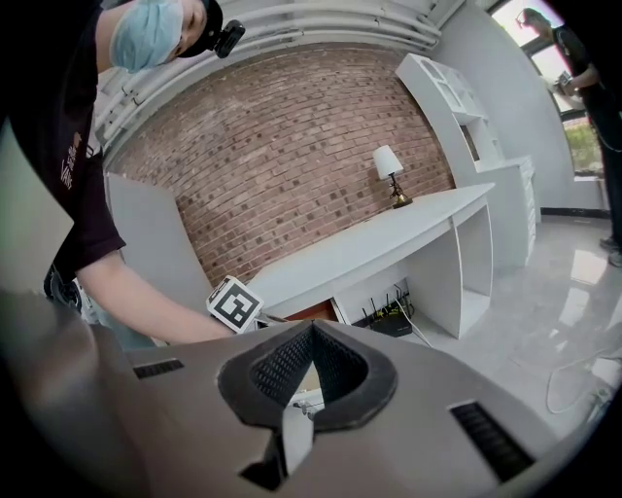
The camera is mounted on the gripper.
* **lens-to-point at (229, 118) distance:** 0.80 meters
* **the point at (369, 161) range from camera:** 0.95 meters
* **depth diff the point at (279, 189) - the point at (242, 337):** 0.84 meters
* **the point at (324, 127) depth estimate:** 0.88 meters
